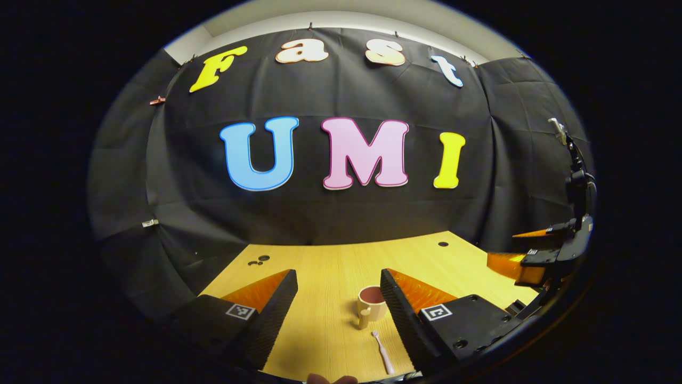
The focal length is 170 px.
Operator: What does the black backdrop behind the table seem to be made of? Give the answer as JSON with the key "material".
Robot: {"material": "fabric"}
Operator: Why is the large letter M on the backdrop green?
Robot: The letter M is pink, not green.
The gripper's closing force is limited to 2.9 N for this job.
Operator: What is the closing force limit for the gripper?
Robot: 2.9 N
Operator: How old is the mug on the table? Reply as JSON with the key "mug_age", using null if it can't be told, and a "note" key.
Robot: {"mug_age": null, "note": "The mug's age can't be told from the photo."}
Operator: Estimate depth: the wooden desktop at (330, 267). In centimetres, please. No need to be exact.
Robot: Around 59 cm
